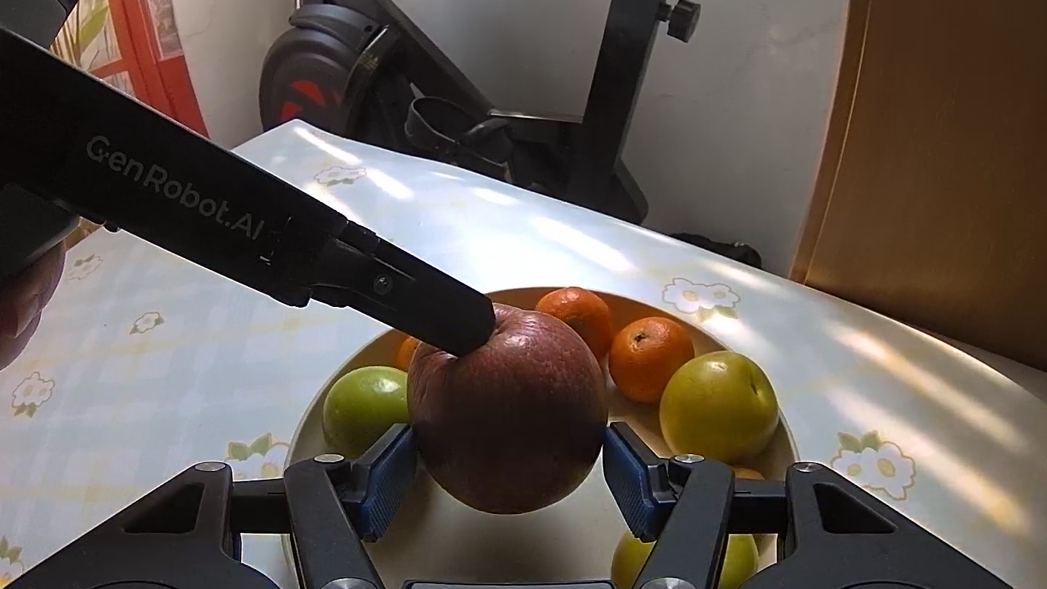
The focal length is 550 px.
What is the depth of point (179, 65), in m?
0.688
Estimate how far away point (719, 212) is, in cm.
98.3
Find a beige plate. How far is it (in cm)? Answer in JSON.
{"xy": [435, 540], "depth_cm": 19.3}
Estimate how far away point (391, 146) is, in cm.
91.2
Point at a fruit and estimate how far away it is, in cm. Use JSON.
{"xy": [508, 421], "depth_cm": 12.4}
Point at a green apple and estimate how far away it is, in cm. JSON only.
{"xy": [718, 405], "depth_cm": 18.4}
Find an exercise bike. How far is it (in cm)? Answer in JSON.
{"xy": [354, 69], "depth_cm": 82.6}
